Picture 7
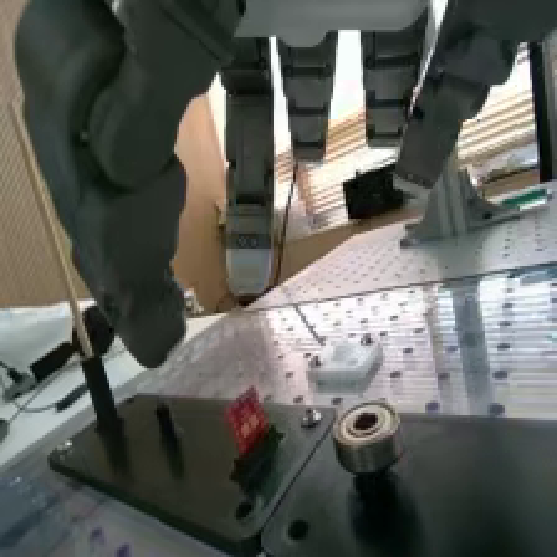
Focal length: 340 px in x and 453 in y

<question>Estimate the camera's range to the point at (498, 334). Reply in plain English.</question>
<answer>In this image, the depth of the point at (498, 334) is roughly 189 millimetres.</answer>
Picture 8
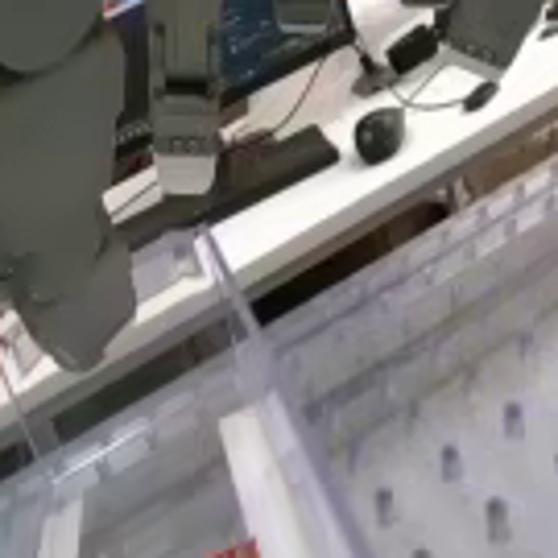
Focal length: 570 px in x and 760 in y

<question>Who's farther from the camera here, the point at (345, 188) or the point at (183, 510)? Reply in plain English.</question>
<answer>Between the point at (345, 188) and the point at (183, 510), the more distant from the lens is the point at (345, 188).</answer>
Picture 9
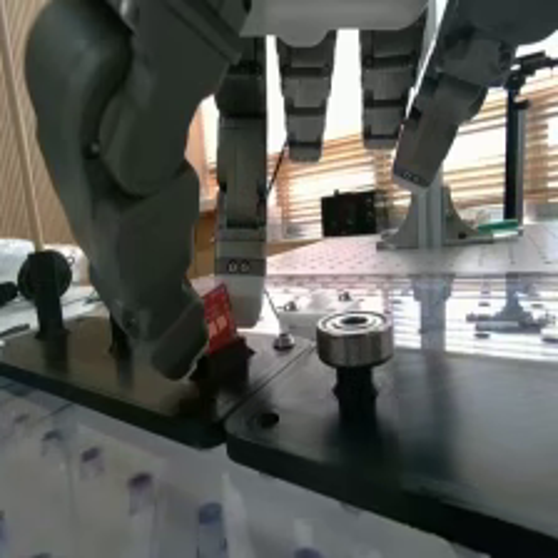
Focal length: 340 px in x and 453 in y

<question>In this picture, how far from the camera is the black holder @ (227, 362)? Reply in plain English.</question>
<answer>Looking through the camera, the black holder @ (227, 362) is about 135 millimetres away.</answer>
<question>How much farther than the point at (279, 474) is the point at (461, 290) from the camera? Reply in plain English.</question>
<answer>How much farther the point at (461, 290) is than the point at (279, 474) from the camera: 146 millimetres.</answer>
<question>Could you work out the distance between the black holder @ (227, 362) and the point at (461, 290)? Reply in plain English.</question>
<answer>Measured point to point, the black holder @ (227, 362) and the point at (461, 290) are 173 millimetres apart.</answer>
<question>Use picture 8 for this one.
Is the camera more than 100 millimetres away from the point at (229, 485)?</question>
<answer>Yep</answer>
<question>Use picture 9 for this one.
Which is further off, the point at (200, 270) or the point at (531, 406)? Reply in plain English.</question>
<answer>Of the point at (200, 270) and the point at (531, 406), the more distant from the viewpoint is the point at (200, 270).</answer>
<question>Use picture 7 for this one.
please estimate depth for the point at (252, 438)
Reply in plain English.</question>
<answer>The camera is separated from the point at (252, 438) by 152 millimetres.</answer>
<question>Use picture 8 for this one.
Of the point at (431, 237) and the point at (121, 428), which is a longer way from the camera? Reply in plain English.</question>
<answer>Of the point at (431, 237) and the point at (121, 428), the one with the larger depth is the point at (431, 237).</answer>
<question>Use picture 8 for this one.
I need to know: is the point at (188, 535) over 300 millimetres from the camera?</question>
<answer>Nope</answer>
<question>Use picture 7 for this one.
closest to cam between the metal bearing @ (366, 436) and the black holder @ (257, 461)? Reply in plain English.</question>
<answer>Comparing how far the metal bearing @ (366, 436) and the black holder @ (257, 461) are from the camera, the nearer is the metal bearing.</answer>
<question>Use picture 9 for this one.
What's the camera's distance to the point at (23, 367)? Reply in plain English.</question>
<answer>The point at (23, 367) sits 164 millimetres from the camera.</answer>
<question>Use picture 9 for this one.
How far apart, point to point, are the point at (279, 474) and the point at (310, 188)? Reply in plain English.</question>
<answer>The real-world distance between the point at (279, 474) and the point at (310, 188) is approximately 3001 millimetres.</answer>
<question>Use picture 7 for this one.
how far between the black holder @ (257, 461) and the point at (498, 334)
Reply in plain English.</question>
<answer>Straight-line distance, the black holder @ (257, 461) to the point at (498, 334): 143 millimetres.</answer>
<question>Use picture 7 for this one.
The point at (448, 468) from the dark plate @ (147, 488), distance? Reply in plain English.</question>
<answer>The distance separating the point at (448, 468) and the dark plate @ (147, 488) is roughly 130 millimetres.</answer>
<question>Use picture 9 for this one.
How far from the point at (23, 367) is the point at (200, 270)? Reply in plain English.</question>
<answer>The estimated distance from the point at (23, 367) to the point at (200, 270) is 3422 millimetres.</answer>
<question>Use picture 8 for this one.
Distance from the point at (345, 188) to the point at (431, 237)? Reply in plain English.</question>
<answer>A string stretched from the point at (431, 237) to the point at (345, 188) would measure 351 millimetres.</answer>
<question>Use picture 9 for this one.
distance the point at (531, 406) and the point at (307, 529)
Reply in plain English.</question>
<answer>The distance from the point at (531, 406) to the point at (307, 529) is 63 millimetres.</answer>
